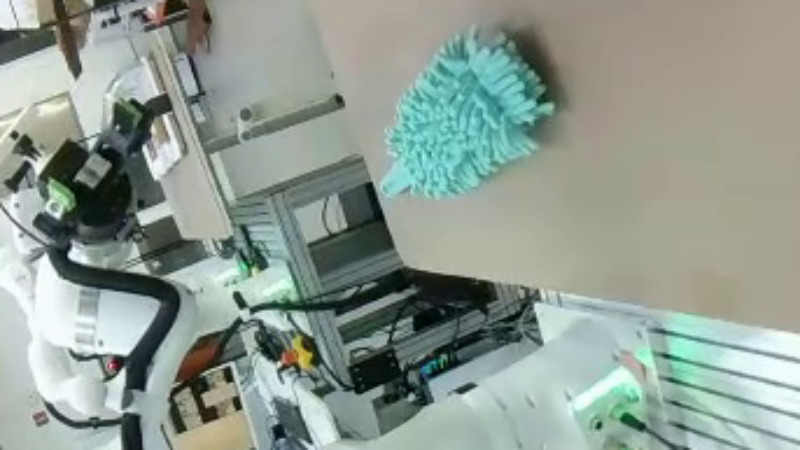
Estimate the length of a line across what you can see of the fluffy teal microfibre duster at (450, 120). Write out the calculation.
Real size ≈ 10.6 cm
Endpoints: (414, 84), (498, 168)
Size in the image = √((498 - 414)² + (168 - 84)²) = 119 px
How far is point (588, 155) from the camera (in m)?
0.631
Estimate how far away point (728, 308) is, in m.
0.554
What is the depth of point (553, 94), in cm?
64.2
